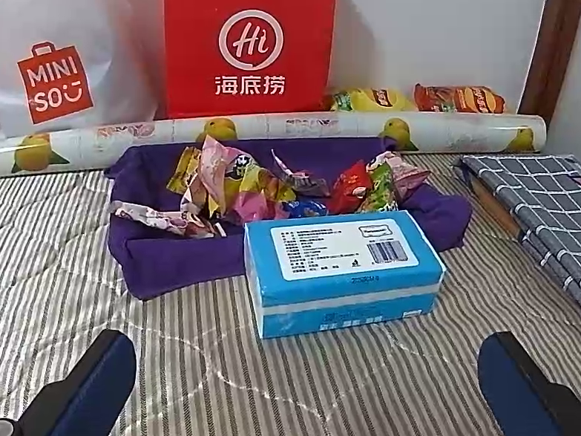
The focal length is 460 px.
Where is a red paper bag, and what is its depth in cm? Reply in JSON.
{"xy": [250, 17], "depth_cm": 55.2}
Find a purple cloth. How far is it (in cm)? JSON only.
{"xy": [159, 262], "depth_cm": 39.2}
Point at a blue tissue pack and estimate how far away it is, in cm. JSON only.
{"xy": [349, 269], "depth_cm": 35.8}
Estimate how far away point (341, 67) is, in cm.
74.3
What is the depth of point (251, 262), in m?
0.370
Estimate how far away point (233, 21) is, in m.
0.550
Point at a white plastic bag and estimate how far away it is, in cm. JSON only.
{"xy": [36, 14], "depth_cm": 44.2}
